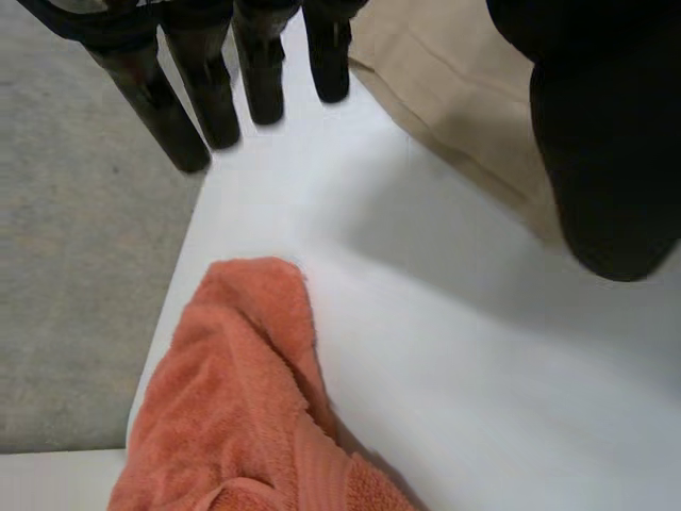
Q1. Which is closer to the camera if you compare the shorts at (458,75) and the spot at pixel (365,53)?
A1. The shorts at (458,75).

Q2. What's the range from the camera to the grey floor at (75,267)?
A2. Approximately 48.1 cm.

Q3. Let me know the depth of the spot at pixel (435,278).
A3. Approximately 19.7 cm.

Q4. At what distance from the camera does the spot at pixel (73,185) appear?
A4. Approximately 46.1 cm.

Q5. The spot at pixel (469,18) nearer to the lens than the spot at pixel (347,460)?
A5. No.

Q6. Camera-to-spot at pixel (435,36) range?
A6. Approximately 23.7 cm.

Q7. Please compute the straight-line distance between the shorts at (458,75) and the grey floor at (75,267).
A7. Approximately 46.8 cm.

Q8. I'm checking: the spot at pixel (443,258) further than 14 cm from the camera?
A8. Yes.

